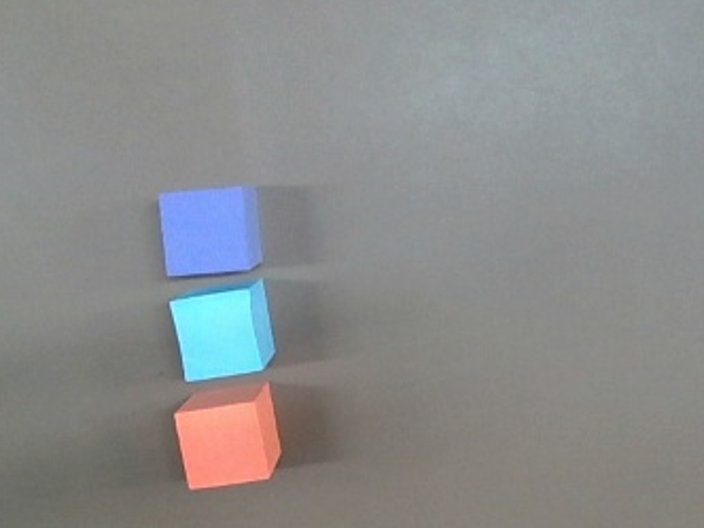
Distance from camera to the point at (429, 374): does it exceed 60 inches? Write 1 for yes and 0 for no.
0
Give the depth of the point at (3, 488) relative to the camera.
Close to 69.0 centimeters.
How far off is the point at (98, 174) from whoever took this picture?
Close to 65.2 centimeters.
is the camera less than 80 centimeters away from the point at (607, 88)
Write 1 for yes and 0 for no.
1
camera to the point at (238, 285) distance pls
It's roughly 65.4 centimeters from the lens.
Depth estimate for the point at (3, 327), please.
Close to 67.3 centimeters.
